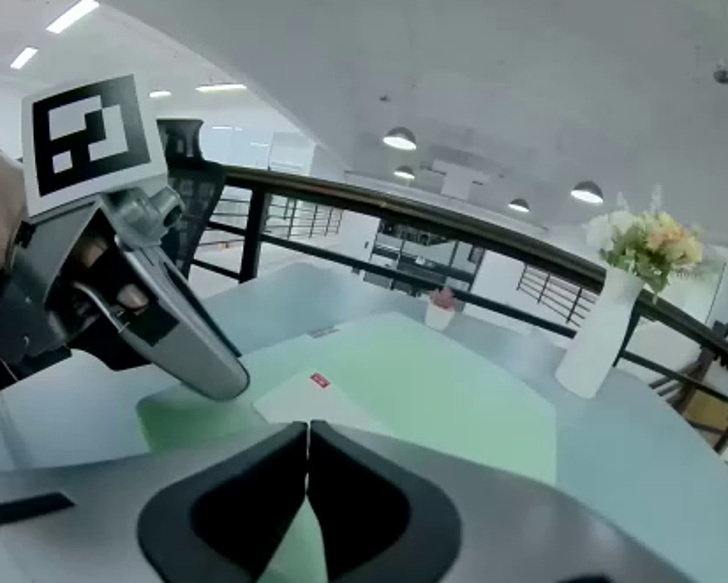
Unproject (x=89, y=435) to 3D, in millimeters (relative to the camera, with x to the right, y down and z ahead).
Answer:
(-189, 106, 113)

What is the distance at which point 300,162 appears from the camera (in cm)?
492.6

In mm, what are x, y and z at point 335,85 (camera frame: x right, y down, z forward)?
(-325, -3217, 3538)

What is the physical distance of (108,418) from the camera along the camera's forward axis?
0.134 metres

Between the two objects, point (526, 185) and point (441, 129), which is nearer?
point (441, 129)

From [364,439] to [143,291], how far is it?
0.117 metres

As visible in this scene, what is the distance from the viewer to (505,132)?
415.9 cm

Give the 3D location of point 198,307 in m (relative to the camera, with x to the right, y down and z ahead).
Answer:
(-0.120, 0.012, 0.169)

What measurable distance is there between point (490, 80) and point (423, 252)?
4.411m

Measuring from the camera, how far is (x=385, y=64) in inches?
121.49

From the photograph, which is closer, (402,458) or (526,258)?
(402,458)

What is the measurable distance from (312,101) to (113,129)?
463.3cm

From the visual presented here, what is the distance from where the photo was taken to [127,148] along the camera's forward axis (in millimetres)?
76

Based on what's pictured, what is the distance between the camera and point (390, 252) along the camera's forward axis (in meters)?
7.105

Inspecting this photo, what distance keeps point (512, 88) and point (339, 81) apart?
256.5cm

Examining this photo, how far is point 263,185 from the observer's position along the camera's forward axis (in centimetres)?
82.6

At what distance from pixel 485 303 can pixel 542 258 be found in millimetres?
222

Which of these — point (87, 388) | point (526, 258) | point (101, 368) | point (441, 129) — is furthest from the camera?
point (441, 129)

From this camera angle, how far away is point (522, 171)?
4935mm

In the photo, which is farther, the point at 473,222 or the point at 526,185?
the point at 526,185

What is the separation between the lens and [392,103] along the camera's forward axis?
13.130ft

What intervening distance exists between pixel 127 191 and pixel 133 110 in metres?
0.038

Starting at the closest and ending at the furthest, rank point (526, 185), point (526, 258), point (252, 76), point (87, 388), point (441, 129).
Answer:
point (87, 388), point (526, 258), point (252, 76), point (441, 129), point (526, 185)
